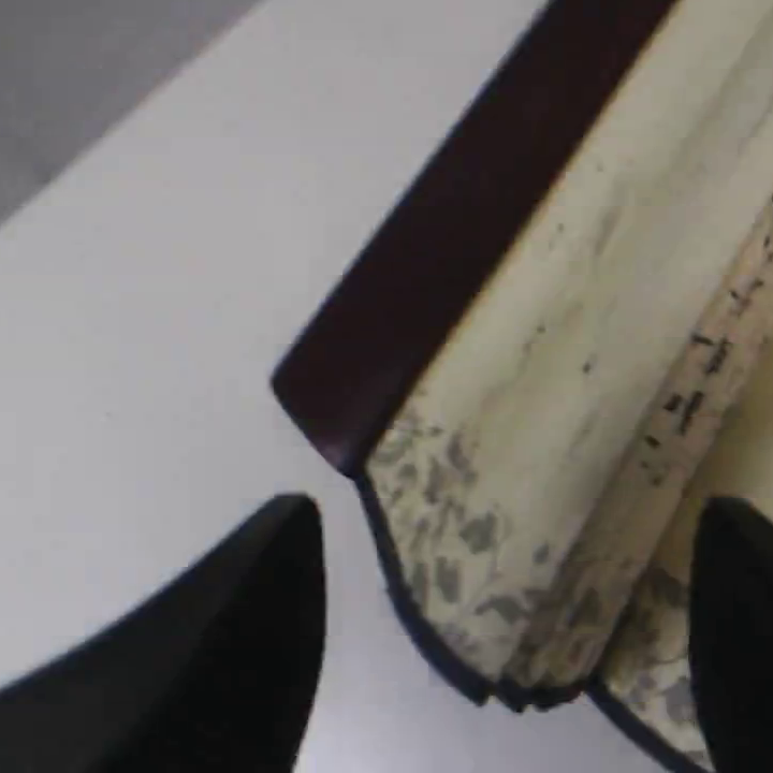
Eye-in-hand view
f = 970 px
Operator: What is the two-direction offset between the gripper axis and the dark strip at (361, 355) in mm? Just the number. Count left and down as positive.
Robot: (29, 0)
